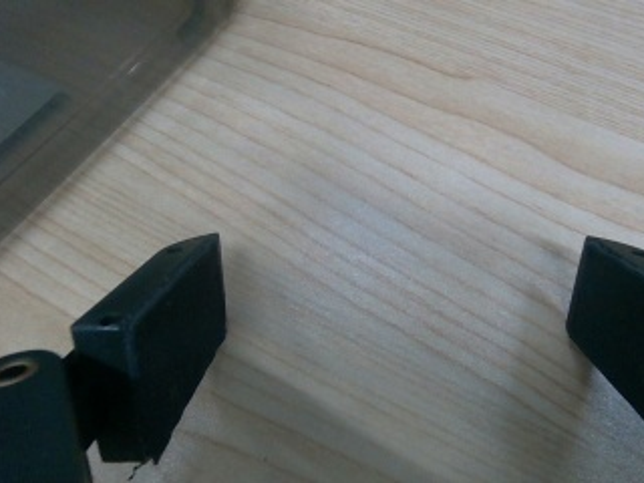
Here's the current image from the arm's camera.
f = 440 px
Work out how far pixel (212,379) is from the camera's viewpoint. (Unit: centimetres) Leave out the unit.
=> 9.8
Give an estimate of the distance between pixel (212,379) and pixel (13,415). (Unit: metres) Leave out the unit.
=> 0.047
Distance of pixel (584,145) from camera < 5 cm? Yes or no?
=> No.
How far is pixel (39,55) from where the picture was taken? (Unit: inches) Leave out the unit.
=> 5.9
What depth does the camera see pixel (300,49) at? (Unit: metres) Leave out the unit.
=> 0.145
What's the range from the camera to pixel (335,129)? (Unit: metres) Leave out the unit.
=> 0.128
